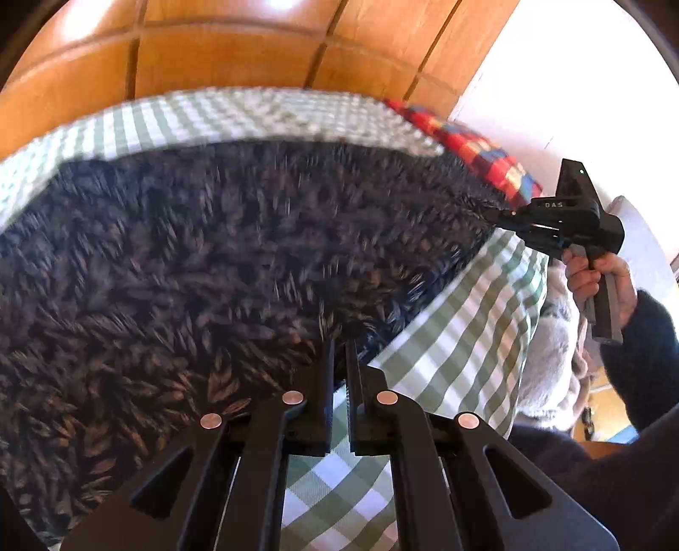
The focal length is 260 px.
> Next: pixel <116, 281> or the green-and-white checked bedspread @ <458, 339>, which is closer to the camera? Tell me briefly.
Going with pixel <116, 281>.
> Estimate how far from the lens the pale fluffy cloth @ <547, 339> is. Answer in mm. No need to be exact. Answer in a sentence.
The pale fluffy cloth @ <547, 339> sits about 383 millimetres away.
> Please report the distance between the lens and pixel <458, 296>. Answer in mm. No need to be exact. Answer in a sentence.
It's about 214 millimetres away.
